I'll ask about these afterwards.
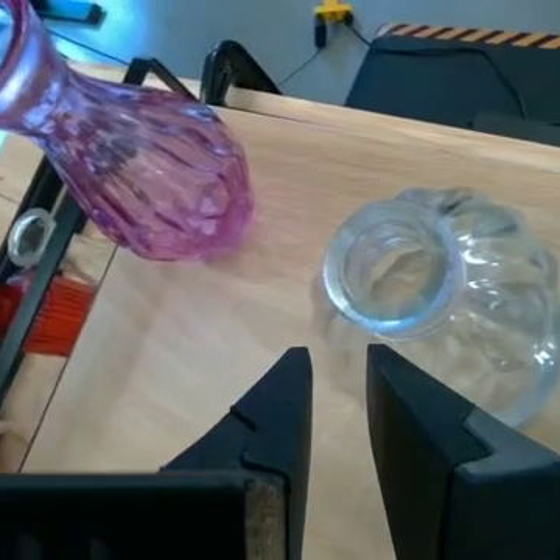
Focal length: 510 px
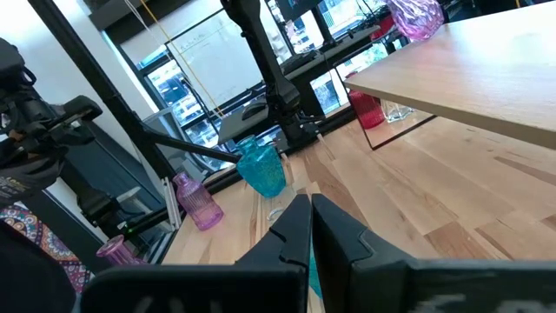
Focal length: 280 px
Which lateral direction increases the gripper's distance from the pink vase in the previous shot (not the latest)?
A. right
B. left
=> A
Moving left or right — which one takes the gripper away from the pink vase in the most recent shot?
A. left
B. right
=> A
